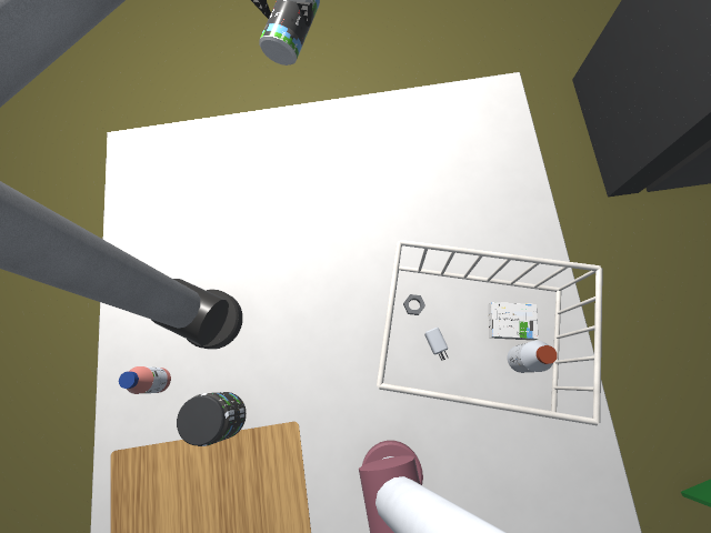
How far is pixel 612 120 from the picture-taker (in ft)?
4.85

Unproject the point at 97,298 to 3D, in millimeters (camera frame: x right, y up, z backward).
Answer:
(-317, -39, -522)

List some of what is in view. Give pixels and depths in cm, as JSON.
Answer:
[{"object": "box", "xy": [512, 321], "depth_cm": 83.4}, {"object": "bottle", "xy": [146, 380], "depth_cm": 79.5}, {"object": "jar", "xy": [211, 418], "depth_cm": 73.1}]

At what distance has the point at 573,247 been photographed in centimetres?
153.2

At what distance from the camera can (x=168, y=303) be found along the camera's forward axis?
0.64 m

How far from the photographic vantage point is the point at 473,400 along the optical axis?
66.0 centimetres

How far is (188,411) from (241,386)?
14.1 cm

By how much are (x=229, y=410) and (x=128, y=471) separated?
27.6cm

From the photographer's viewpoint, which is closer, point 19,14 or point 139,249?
point 19,14

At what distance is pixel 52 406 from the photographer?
150.8cm

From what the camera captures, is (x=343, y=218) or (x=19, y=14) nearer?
(x=19, y=14)

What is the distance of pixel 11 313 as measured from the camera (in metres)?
1.61

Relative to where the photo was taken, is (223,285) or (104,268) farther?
(223,285)

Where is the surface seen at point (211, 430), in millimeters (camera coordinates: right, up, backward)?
(-245, -279, -726)

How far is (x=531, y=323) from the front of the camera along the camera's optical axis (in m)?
0.83

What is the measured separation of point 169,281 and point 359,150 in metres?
0.54

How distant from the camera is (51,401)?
1.51 metres

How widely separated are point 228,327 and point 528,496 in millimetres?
653
